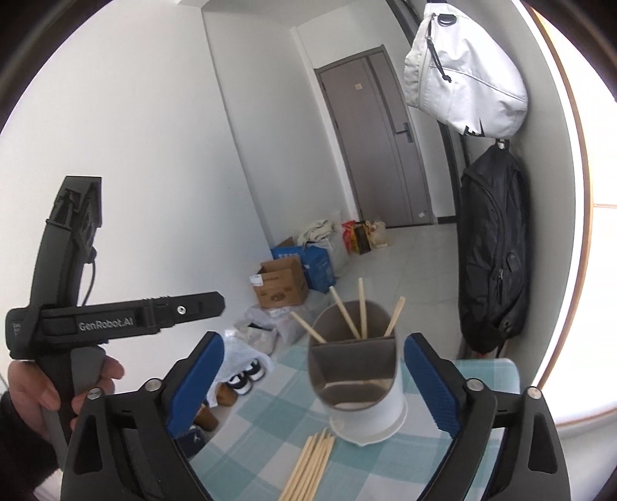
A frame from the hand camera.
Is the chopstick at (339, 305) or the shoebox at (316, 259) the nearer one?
chopstick

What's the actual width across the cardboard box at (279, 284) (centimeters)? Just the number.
28.6

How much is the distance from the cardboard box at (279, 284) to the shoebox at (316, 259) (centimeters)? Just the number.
33.3

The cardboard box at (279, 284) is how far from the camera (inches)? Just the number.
49.7

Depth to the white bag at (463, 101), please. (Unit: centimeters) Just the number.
26.3

